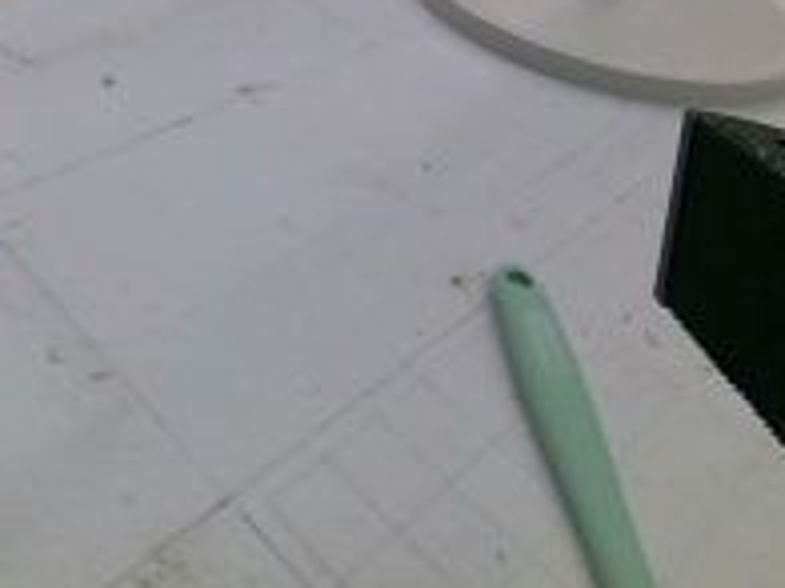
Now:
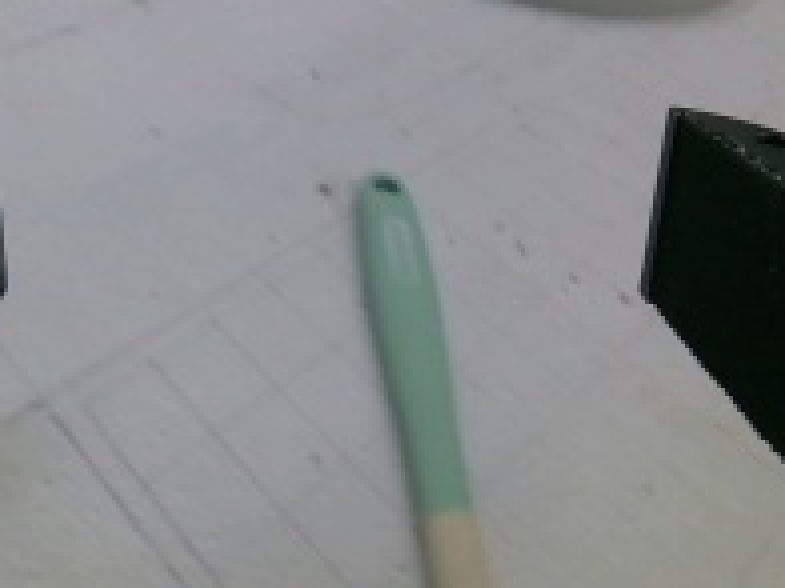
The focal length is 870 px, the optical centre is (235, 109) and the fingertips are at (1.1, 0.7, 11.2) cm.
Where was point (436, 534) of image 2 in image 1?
out of view
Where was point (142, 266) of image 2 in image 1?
[299, 360]
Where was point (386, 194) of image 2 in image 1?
[518, 285]
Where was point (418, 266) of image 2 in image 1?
[565, 358]
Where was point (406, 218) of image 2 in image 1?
[544, 310]
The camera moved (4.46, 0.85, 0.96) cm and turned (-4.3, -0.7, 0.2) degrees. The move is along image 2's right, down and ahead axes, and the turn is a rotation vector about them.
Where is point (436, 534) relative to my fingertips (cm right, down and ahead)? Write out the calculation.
Match in image 1: out of view, so can't triangulate
Estimated depth ≈ 17.9 cm
Right of the camera = (x − centre x) × depth ÷ focal length = (436 − 235) × 17.9 ÷ 870 = 4.1 cm
Down from the camera = (y − centre y) × depth ÷ focal length = (534 − 109) × 17.9 ÷ 870 = 8.7 cm
Offset = (right, down, depth) − fingertips = (4.1, 8.7, 17.9) − (1.1, 0.7, 11.2) = (3.0, 8.0, 6.7) cm
Between the fingers? no
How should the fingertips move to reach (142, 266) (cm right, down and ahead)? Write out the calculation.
Match in image 1: (299, 360)
Lens distortion: small
Corrected for the turn = (299, 360) rotated by (4.3, 0.7, -0.2) degrees = (309, 291)
Parallax in x = 309 − 142 = 167 px
Pixels from centre = 309 − 235 = 74 px
Depth = (focal length × move right − pixels from centre × move ahead) ÷ parallax = (870 × 4.46 − 74 × 0.96) ÷ 167 = (3880.2 − 71.04) ÷ 167 = 3809.16 ÷ 167 = 22.8 cm
Right of the camera = (x − centre x) × depth ÷ focal length = (142 − 235) × 22.8 ÷ 870 = -2.4 cm
Down from the camera = (y − centre y) × depth ÷ focal length = (266 − 109) × 22.8 ÷ 870 = 4.1 cm
Offset = (right, down, depth) − fingertips = (-2.4, 4.1, 22.8) − (1.1, 0.7, 11.2) = (-3.5, 3.4, 11.6) cm
Between the fingers? no
